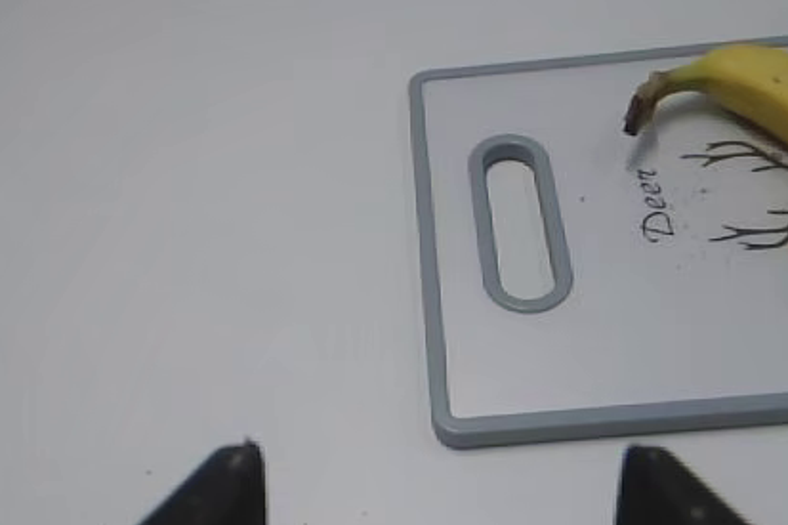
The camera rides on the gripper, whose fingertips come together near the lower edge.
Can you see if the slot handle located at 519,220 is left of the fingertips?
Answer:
no
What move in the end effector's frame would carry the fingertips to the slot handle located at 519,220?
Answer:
4.3 centimetres right, 6.3 centimetres down, 32.2 centimetres forward
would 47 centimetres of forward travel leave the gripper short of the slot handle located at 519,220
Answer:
no
